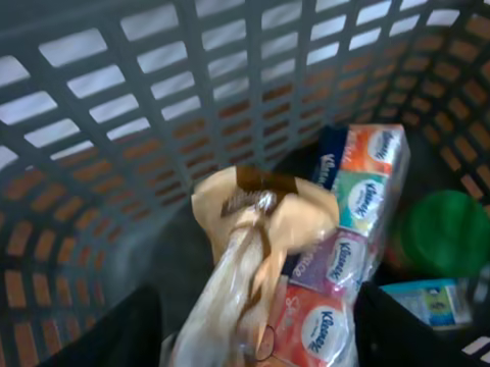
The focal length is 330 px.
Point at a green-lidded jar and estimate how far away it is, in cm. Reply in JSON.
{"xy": [445, 234], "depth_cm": 25.0}
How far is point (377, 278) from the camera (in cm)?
27.5
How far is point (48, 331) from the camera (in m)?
0.21
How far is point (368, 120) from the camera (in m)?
0.36
